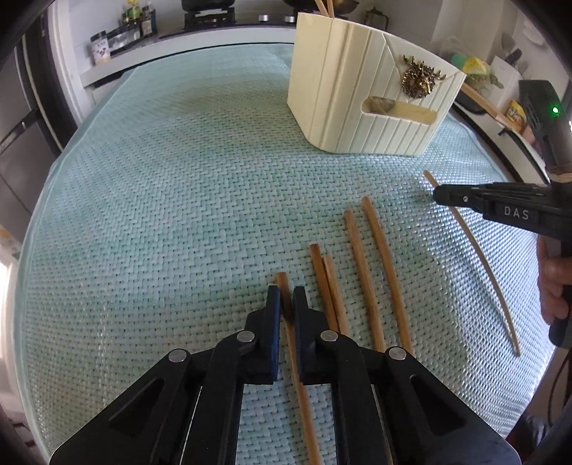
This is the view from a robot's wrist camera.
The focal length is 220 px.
From the camera, how far is the spot at (143, 356)? Roughly is fine.

The spot at (143, 356) sits about 10 cm away.

Guess how far the spot at (250, 238) is from the lens. Roughly is fine.

15 cm, roughly.

The spot at (177, 321): less than 7 cm from camera? Write 1 for yes and 0 for no.

0

Checking: how far is the spot at (433, 89) from my camera right now? Roughly is fine.

Depth: 13 cm.

How far does the spot at (216, 171) lie from the point of view of this shot? Roughly is fine.

Looks like 17 cm.

Find out if the spot at (356, 125) is farther than 34 cm from the camera
Write 1 for yes and 0 for no.

0

Between the spot at (356, 125) and the spot at (177, 321), what's the distance? Roughly is fine.

About 20 cm apart.

